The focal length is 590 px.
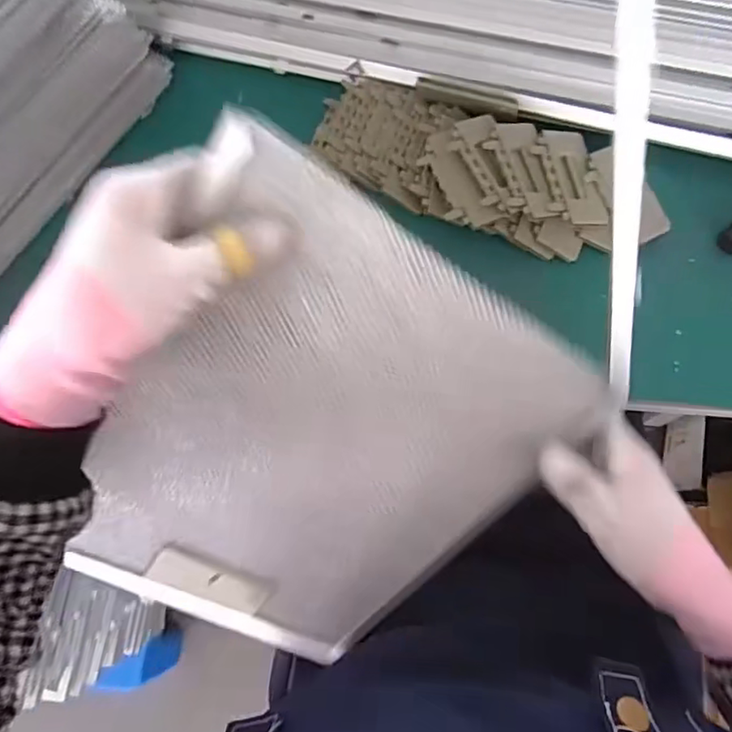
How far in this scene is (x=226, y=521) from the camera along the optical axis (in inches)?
17.47

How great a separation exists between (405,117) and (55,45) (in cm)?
26.9

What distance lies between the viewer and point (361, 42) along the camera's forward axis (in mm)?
529

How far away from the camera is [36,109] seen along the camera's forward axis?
0.516 m

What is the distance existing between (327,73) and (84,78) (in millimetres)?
196

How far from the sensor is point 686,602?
0.306m

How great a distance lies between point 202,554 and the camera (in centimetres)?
45.6

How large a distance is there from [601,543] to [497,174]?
295 millimetres

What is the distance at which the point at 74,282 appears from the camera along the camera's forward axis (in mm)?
290

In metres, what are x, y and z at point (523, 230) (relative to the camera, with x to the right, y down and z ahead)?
(0.134, -0.113, 0.476)

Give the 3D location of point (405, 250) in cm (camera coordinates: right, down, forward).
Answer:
(2.5, -6.3, 32.7)

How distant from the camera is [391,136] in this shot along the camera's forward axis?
0.508 metres

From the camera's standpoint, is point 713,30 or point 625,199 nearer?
point 625,199

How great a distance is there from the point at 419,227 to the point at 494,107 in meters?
0.118

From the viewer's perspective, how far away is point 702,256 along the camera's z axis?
0.466m

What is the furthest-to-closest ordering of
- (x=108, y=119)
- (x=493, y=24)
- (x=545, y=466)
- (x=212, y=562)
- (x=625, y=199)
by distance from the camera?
(x=108, y=119) → (x=493, y=24) → (x=212, y=562) → (x=545, y=466) → (x=625, y=199)

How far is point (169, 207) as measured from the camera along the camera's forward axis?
0.310m

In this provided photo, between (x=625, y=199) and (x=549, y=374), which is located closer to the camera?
(x=625, y=199)

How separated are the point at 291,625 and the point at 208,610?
0.210 feet

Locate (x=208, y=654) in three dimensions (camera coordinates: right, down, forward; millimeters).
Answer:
(-348, 673, 1432)

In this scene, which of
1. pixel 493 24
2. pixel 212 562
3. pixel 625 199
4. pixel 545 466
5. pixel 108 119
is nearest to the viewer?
pixel 625 199

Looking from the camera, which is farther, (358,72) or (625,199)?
(358,72)

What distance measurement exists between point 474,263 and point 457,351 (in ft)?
0.633
